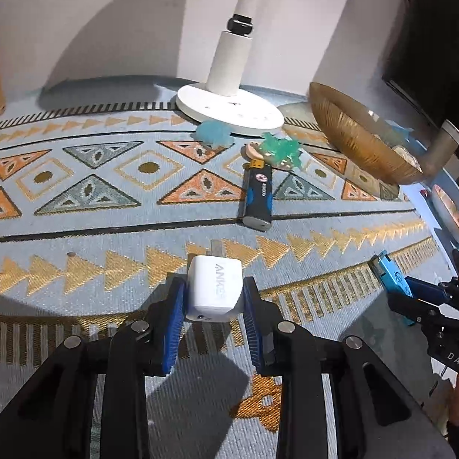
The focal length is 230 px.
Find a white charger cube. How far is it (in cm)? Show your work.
Position in the image: (214, 289)
Edge pixels: (187, 288), (242, 289)
Size in pixels = sqrt((242 - 187)^2 + (289 - 288)^2) = 55 px
True size ≈ 2.7 cm
Depth = focal length * true size / size in pixels = 230 * 2.7 / 55 = 11.3 cm
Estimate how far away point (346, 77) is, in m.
0.362
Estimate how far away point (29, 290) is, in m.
0.102
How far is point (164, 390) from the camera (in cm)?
9.2
